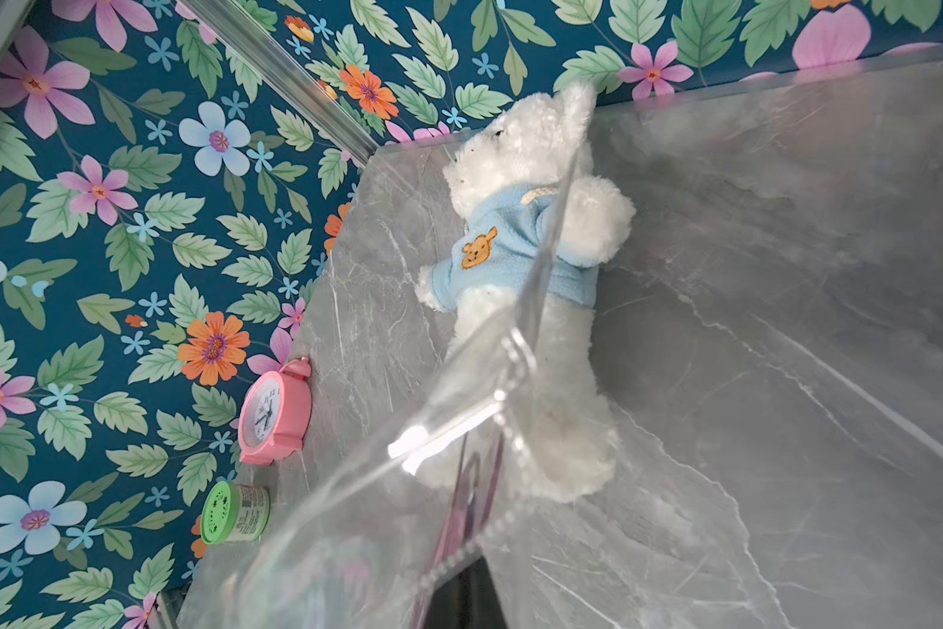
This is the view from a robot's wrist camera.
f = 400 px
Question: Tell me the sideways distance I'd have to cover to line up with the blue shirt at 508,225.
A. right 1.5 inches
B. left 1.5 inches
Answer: A

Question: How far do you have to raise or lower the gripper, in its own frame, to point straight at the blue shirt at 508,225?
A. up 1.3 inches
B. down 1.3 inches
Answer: A

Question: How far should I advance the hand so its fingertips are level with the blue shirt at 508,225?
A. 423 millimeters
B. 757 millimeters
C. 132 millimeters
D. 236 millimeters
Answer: D

